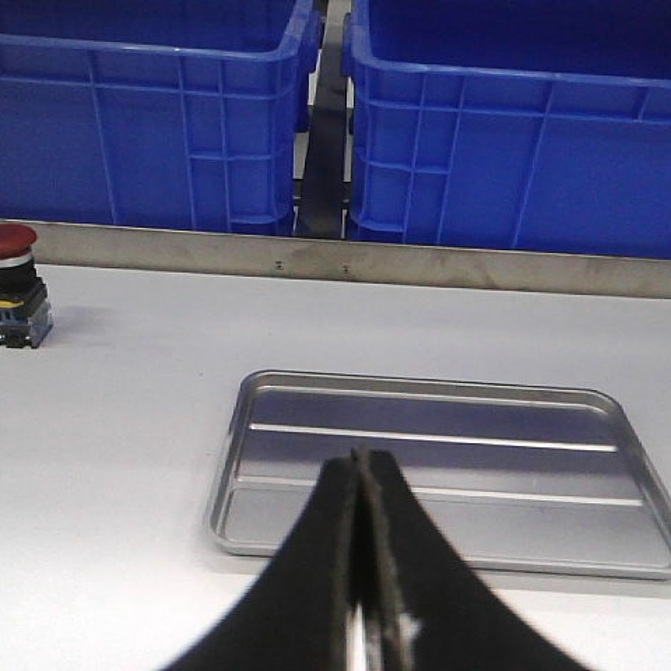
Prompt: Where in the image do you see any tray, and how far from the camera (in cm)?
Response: (x=450, y=469), 38.3 centimeters

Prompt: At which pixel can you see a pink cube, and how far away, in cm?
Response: I can't spot any pink cube.

